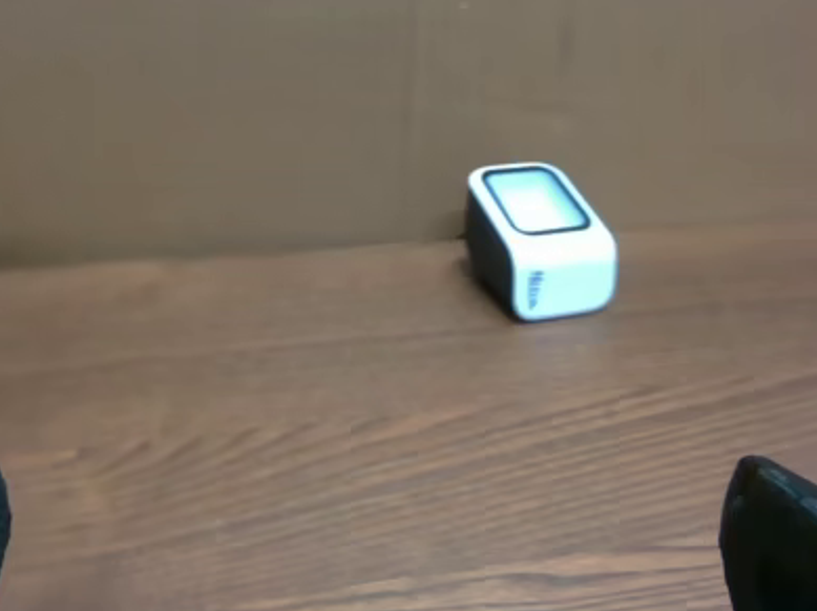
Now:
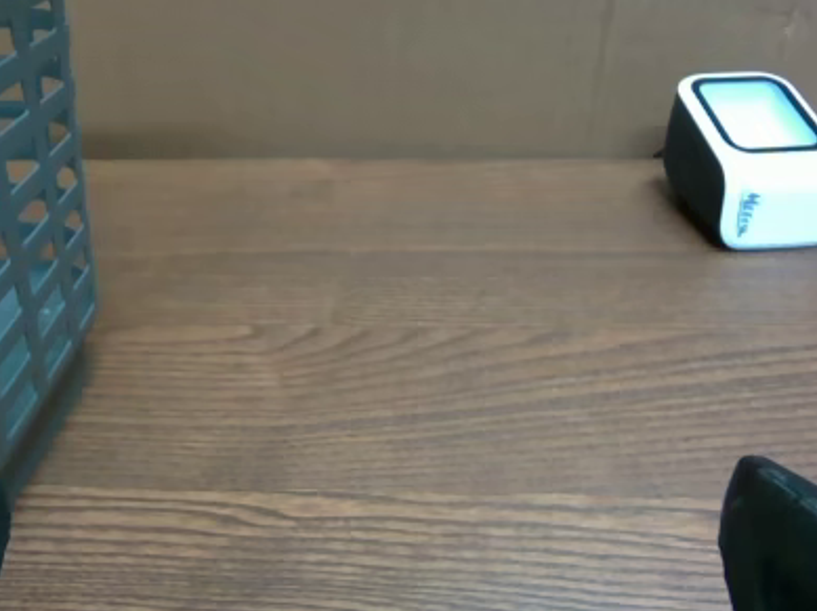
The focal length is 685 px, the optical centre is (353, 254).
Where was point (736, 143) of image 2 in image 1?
[519, 228]
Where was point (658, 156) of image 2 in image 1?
[461, 238]
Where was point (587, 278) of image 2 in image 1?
[403, 361]
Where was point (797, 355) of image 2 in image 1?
[581, 415]
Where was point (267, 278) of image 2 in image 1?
[93, 393]
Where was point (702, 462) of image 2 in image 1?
[507, 529]
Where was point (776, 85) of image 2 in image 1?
[548, 173]
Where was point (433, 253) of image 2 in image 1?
[261, 350]
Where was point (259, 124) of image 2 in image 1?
[81, 230]
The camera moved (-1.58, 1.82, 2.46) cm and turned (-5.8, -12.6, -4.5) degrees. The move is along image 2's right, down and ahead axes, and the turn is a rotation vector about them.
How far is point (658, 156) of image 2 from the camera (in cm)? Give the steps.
Match in image 1: (461, 238)
Lens distortion: small
Without the rotation = (461, 238) rotated by (5.8, 12.6, 4.5) degrees = (629, 180)
Shift in x = 629 - 658 = -29 px
Pixels from centre = 629 - 353 = 276 px
Depth = (focal length * move right - pixels from centre * move ahead) / shift = (685 * (-1.58) - 276 * 2.46) / (-29) = (-1082.3 - 678.96) / (-29) = -1761.26 / (-29) = 60.7 cm
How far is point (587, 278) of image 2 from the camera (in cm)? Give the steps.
Match in image 1: (403, 361)
Lens distortion: small
Without the rotation = (403, 361) rotated by (5.8, 12.6, 4.5) degrees = (552, 303)
Shift in x = 552 - 587 = -35 px
Pixels from centre = 552 - 353 = 199 px
Depth = (focal length * move right - pixels from centre * move ahead) / shift = (685 * (-1.58) - 199 * 2.46) / (-35) = (-1082.3 - 489.54) / (-35) = -1571.84 / (-35) = 44.9 cm
